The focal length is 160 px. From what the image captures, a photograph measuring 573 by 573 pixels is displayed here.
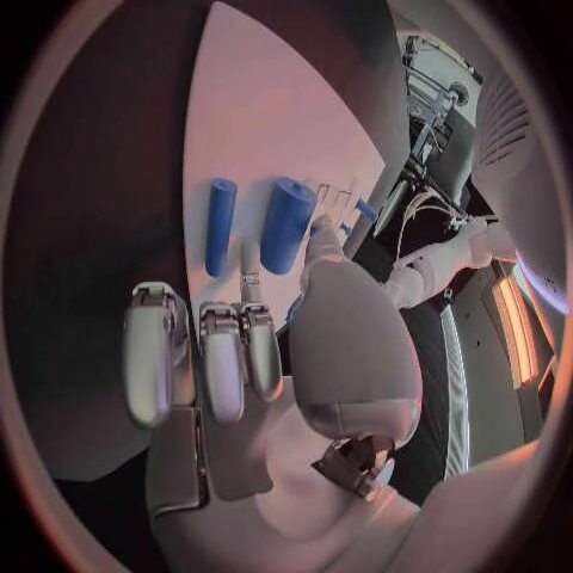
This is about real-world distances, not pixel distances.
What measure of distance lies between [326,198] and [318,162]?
0.031m

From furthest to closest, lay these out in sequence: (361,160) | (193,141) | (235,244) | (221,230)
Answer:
(361,160), (235,244), (221,230), (193,141)

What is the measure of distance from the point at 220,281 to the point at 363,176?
256mm

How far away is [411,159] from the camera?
19.94 inches

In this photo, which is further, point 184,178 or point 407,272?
point 407,272

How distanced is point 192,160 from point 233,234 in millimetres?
55

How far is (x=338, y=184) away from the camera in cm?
18.3

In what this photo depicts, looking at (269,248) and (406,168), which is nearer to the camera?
(269,248)

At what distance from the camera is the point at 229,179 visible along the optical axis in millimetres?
87

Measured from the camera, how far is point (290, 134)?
95 millimetres

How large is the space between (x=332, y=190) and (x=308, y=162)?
0.127 ft

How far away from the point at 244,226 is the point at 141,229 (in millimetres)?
72

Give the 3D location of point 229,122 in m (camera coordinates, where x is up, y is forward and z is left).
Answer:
(0.068, 0.065, 0.028)

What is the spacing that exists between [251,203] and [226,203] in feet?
0.125

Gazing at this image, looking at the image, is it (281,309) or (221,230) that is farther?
(281,309)

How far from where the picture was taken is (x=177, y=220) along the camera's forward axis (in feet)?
0.259

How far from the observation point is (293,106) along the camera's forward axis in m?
0.082

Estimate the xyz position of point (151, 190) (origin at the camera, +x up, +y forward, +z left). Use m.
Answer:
(0.038, 0.058, 0.065)

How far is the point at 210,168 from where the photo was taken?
7.4 centimetres

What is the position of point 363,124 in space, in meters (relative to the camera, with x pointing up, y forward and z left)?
(0.158, 0.146, -0.099)

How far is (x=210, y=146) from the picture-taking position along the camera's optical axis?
66mm

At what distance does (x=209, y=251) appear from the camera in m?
0.091

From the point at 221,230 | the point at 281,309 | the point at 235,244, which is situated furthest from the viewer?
the point at 281,309
